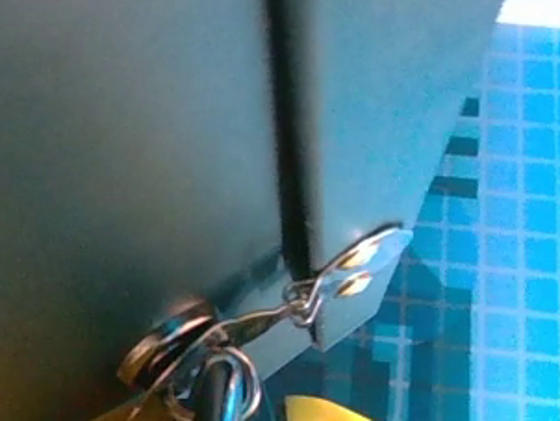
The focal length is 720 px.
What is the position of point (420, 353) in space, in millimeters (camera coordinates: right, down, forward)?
(126, 129, 675)

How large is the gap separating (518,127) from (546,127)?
1.07 inches

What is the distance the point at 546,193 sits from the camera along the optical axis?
0.72 m

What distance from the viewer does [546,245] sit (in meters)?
0.71

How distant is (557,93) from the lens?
753 mm

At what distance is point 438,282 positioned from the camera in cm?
69.5

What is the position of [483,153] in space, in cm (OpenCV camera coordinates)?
(20.1, -5.8, 73.4)

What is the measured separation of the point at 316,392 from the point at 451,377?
122 mm

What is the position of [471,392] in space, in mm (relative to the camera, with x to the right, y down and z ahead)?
(170, 161, 666)

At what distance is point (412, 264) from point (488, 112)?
0.590 feet

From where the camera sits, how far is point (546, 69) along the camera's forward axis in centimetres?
76.1

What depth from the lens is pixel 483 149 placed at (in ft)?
2.41

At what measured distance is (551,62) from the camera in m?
0.76

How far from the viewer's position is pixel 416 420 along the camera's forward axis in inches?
25.91

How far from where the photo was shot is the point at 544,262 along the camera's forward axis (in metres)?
0.70
